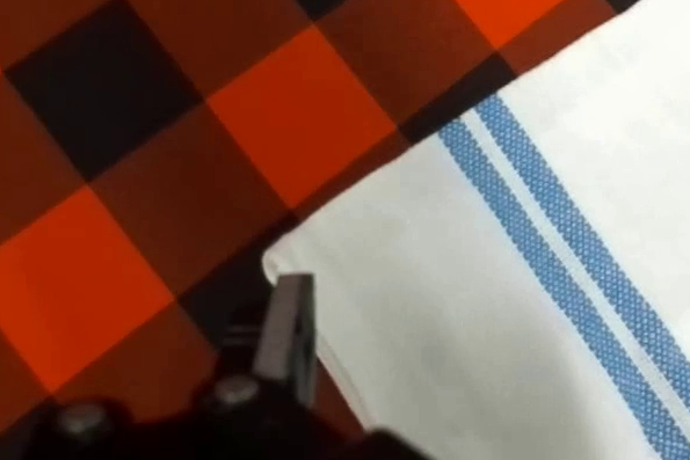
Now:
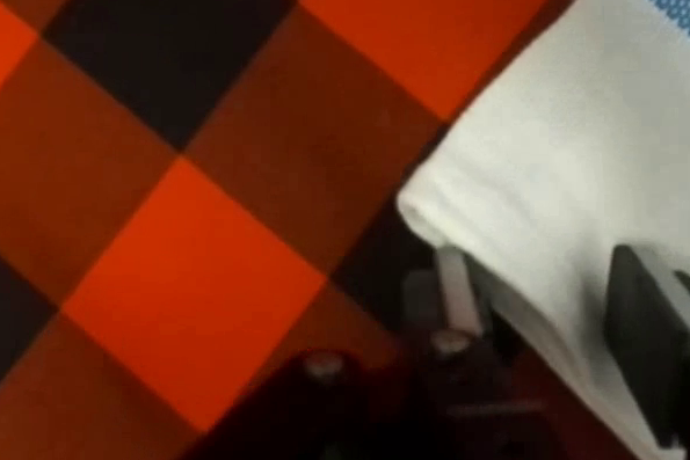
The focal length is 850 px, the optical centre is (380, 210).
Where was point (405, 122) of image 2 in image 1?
[260, 201]
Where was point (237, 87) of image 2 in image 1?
[143, 146]
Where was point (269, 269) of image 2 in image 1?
[132, 282]
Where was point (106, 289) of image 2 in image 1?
[1, 269]
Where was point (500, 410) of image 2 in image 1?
on the gripper
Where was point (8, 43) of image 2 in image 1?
out of view
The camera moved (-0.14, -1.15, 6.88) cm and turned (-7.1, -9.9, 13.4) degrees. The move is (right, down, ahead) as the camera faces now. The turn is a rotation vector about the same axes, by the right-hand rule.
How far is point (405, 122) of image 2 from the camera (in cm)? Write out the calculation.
Match in image 1: (260, 201)
Lens distortion: small
Without the rotation = (260, 201) rotated by (7.1, 9.9, -13.4) degrees = (395, 107)
Shift in y = 107 - 122 = -15 px
Pixels from centre = 107 - 210 = -103 px
Depth = (focal length × move down - pixels from centre × move ahead) / shift = (850 × (-1.15) - (-103) × 6.88) / (-15) = (-977.5 - (-708.64)) / (-15) = -268.86 / (-15) = 17.9 cm
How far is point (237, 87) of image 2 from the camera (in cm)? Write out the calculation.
Match in image 1: (143, 146)
Lens distortion: small
Without the rotation = (143, 146) rotated by (7.1, 9.9, -13.4) degrees = (272, 82)
Shift in x = 272 - 237 = 35 px
Pixels from centre = 272 - 380 = -108 px
Depth = (focal length × move right - pixels from centre × move ahead) / shift = (850 × (-0.14) - (-108) × 6.88) / 35 = (-119 - (-743.04)) / 35 = 624.04 / 35 = 17.8 cm
